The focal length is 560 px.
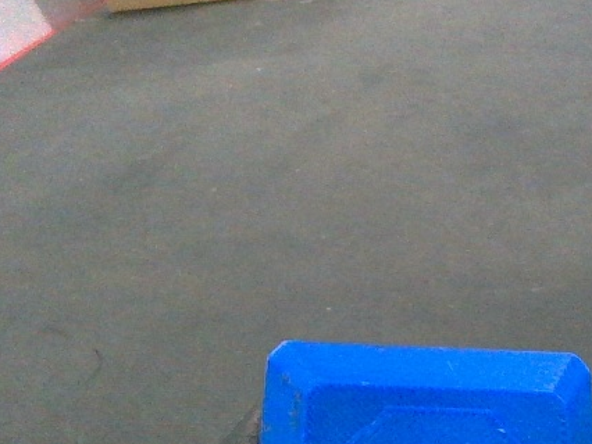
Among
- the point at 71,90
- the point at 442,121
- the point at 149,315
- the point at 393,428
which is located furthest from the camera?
the point at 71,90

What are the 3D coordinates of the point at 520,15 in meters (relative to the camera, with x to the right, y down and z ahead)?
(0.417, -0.384, 1.037)

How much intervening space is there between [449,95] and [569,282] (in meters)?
0.432

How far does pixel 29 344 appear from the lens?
1.676 feet

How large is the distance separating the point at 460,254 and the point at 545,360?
442 mm

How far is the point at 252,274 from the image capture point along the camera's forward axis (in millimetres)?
532

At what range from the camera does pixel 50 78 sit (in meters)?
1.184

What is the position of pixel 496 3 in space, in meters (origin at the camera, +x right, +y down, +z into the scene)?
(0.398, -0.434, 1.113)

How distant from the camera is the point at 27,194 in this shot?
76.8 centimetres

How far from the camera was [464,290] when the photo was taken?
1.489 feet

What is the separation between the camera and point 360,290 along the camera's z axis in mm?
480

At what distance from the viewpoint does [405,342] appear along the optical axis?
1.380 feet

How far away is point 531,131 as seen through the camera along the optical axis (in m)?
0.672

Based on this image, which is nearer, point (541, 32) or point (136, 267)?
point (136, 267)

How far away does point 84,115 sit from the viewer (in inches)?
38.59

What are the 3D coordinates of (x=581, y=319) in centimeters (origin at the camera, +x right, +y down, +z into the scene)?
(21.8, 7.4, 40.1)

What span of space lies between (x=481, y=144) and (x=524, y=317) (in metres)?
0.305

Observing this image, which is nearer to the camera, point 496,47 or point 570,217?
point 570,217

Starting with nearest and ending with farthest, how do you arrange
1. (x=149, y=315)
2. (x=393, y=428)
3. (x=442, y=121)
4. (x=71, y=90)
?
(x=393, y=428) < (x=149, y=315) < (x=442, y=121) < (x=71, y=90)

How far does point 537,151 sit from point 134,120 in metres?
0.606

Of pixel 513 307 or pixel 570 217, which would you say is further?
pixel 570 217

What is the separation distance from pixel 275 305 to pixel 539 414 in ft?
1.404

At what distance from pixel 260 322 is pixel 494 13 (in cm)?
86.9
